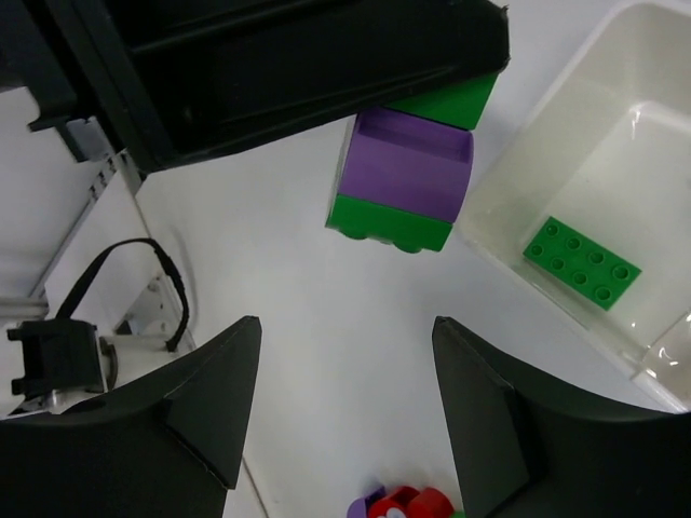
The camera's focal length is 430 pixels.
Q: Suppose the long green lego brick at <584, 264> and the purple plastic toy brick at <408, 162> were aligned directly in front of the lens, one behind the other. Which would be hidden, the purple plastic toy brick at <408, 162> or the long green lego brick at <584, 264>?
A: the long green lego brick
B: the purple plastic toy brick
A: A
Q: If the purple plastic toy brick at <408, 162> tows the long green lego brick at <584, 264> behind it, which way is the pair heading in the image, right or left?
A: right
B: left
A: B
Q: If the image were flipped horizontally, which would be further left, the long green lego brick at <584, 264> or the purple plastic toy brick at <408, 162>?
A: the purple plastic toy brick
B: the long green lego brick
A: B
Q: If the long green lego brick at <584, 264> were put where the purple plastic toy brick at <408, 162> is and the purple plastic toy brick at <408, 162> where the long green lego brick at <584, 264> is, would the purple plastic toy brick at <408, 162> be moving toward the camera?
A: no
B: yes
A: A
